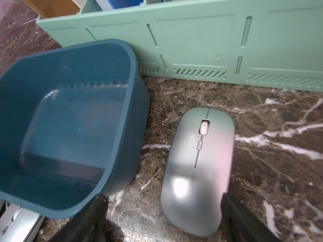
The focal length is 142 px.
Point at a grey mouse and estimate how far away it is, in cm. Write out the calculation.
Pixel: (199, 165)
Edge pixels: (166, 163), (229, 177)
Apparent size = √((229 - 166)² + (177 - 163)²) = 65 px
True size ≈ 5.6 cm
Distance = focal length × true size / apparent size = 142 × 5.6 / 65 = 12.2 cm
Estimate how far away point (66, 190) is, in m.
0.160
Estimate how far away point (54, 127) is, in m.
0.234
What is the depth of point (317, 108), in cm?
13.2
